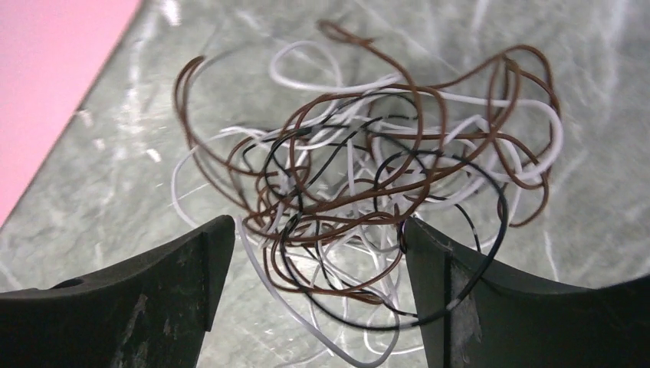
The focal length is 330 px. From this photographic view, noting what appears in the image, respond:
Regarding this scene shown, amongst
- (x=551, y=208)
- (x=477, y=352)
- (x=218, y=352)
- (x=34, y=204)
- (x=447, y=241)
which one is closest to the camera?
(x=477, y=352)

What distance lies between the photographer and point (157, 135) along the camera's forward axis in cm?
17.9

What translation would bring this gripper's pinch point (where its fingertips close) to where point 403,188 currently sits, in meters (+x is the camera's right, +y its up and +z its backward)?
(0.041, 0.015, -0.013)

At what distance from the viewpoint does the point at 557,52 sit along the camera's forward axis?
14.5cm

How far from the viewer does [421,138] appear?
0.532ft

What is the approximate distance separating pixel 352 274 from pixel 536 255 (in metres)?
0.106

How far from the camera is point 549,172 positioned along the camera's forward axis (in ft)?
0.548

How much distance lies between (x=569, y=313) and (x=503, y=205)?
143mm

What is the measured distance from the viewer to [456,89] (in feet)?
0.508

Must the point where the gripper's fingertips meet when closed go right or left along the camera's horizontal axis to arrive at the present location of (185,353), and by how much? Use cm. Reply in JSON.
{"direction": "left", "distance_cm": 3.8}

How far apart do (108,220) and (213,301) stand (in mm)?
129

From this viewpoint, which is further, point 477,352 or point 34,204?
point 34,204

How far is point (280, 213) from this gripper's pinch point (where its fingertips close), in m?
0.041

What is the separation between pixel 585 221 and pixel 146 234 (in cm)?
25.4

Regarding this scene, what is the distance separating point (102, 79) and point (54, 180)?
7.7cm

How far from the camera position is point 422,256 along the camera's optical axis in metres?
0.115

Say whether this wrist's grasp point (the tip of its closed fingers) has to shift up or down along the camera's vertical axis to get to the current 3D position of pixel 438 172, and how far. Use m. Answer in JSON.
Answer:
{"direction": "up", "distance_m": 0.023}

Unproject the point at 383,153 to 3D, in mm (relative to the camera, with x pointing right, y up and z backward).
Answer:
(27, 15, -169)

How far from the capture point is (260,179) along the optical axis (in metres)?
0.183

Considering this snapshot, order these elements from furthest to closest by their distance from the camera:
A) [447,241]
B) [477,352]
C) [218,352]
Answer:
[218,352] > [447,241] > [477,352]

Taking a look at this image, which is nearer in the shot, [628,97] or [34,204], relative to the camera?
[628,97]

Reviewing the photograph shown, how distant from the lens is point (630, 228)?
6.90 inches

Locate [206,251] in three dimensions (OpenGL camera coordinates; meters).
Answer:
(-0.043, -0.024, -0.114)

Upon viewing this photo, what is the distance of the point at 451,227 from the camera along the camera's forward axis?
185 millimetres

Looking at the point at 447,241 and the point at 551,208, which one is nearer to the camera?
the point at 447,241

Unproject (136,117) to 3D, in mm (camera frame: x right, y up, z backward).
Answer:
(-104, 34, -176)

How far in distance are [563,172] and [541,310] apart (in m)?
0.145
